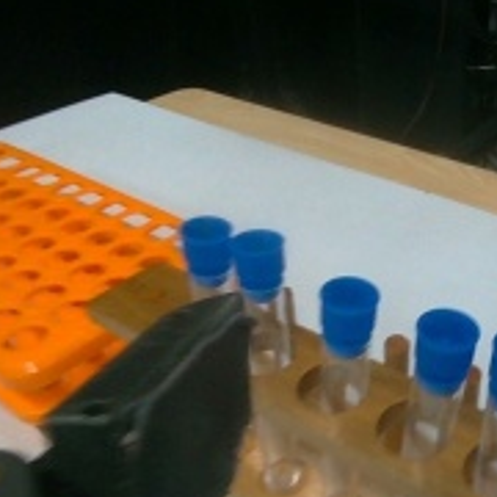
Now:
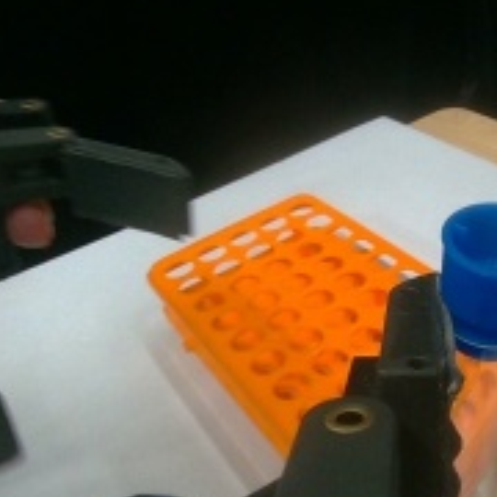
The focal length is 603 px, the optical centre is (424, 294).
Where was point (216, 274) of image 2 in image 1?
out of view
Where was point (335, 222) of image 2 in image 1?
[37, 168]
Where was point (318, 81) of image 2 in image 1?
[75, 85]
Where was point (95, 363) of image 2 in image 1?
out of view
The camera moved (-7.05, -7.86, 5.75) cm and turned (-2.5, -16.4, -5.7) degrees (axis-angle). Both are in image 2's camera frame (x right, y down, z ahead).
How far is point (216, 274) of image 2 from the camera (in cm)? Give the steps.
In image 1: out of view, so can't triangulate
Depth by eye ~ 36.2 cm
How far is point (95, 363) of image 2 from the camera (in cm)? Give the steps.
In image 1: out of view, so can't triangulate
Depth by eye ~ 38.2 cm
